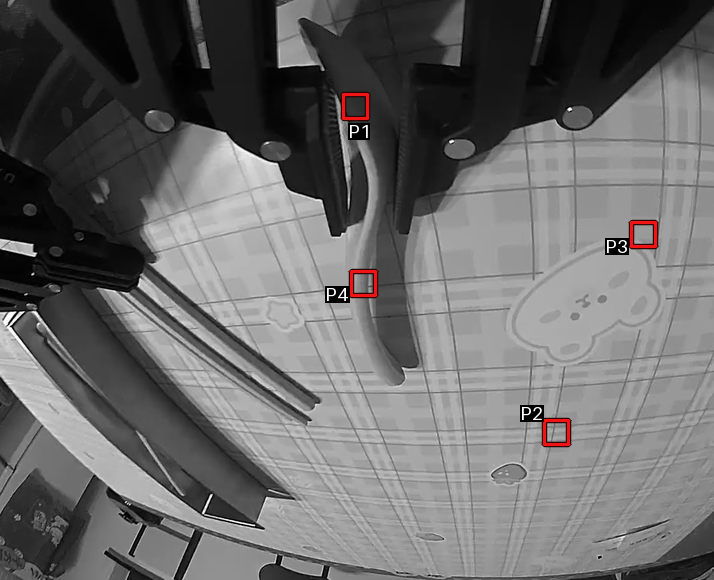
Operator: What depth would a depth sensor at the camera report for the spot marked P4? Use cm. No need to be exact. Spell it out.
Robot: fourteen centimetres
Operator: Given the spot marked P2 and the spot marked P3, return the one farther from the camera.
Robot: the spot marked P2
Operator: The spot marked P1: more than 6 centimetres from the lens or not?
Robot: yes
